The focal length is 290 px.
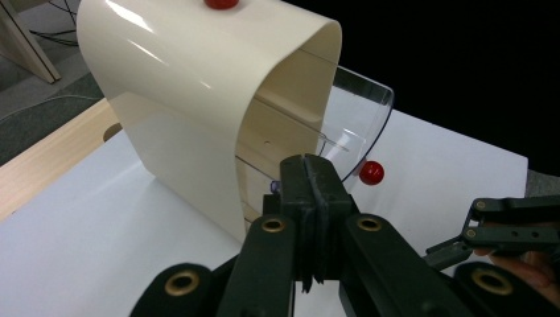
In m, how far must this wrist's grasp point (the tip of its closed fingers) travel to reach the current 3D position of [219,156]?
0.081

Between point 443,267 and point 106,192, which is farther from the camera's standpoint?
point 106,192

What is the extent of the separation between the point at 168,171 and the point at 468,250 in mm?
252

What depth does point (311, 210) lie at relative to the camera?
0.082 metres

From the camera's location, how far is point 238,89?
5.93 inches

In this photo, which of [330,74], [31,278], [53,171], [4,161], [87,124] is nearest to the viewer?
[330,74]

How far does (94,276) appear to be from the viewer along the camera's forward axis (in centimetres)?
28.2

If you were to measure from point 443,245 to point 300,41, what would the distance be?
0.521ft

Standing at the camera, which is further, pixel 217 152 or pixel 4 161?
pixel 4 161

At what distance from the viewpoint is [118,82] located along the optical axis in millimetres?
203

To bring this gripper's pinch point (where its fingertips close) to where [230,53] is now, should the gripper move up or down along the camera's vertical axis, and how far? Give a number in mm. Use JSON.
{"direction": "up", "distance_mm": 65}

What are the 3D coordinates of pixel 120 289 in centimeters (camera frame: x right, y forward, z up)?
(-15.5, 27.6, -12.7)

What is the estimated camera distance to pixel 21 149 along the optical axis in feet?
3.881

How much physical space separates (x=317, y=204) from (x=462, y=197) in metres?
0.350

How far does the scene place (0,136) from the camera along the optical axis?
122.5 centimetres

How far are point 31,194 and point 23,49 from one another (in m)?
1.400

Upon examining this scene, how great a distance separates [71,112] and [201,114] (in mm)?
1499

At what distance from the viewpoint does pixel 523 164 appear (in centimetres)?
38.9

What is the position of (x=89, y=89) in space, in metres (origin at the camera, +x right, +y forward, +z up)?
(-0.959, 1.428, 0.350)

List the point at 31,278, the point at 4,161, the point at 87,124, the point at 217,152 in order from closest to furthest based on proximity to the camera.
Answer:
the point at 217,152, the point at 31,278, the point at 87,124, the point at 4,161

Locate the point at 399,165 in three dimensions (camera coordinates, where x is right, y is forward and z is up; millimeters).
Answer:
(159, 382, -9)

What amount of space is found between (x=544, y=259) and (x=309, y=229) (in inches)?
7.84

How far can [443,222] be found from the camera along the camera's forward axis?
33.5cm

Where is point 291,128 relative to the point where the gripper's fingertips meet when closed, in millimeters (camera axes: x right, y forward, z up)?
(2, 181, 38)

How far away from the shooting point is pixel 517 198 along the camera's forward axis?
0.606 feet

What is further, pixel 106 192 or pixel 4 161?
pixel 4 161

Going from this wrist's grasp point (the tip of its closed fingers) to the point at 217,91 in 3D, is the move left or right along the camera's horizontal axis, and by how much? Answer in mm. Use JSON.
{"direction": "left", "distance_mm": 44}
